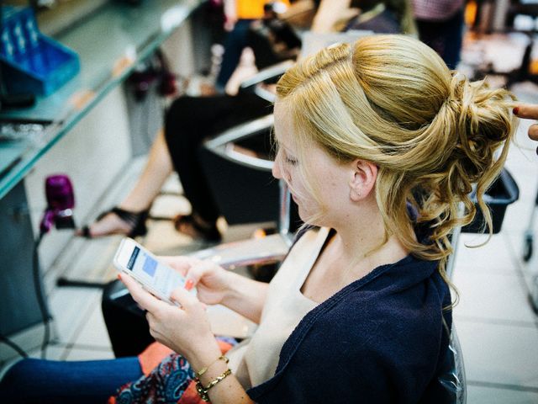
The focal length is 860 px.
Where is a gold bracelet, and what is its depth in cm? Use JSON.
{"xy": [211, 364], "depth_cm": 134.5}
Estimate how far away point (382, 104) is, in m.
1.25
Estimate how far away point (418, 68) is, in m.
1.25
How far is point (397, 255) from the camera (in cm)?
132.4
